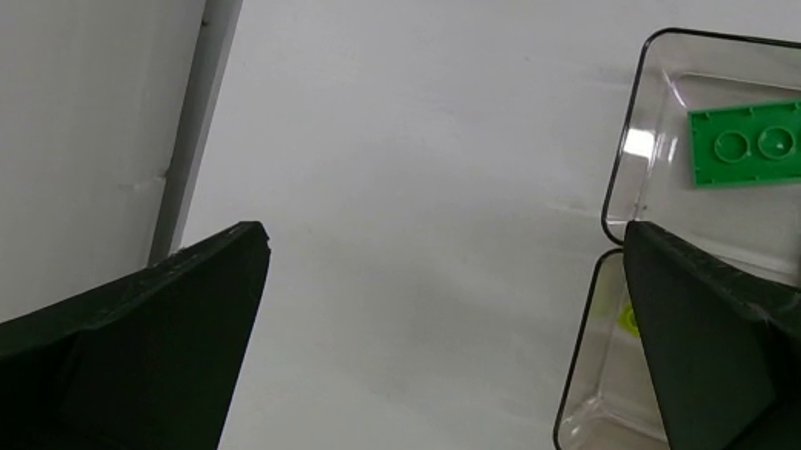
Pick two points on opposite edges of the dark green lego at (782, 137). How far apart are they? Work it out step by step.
True size ≈ 3.1 cm
Opposite edges: (779, 102), (786, 182)
Size in pixels = √((786 − 779)² + (182 − 102)²) = 80 px
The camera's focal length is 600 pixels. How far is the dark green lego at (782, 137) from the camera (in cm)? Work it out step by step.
Distance from the camera = focal length × true size ÷ size in pixels = 600 × 3.1 ÷ 80 = 23.2 cm
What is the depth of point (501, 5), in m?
0.301
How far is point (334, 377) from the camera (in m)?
0.325
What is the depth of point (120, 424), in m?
0.089
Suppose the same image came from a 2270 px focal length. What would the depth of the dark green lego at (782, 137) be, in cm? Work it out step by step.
Distance from the camera = focal length × true size ÷ size in pixels = 2270 × 3.1 ÷ 80 = 88.0 cm
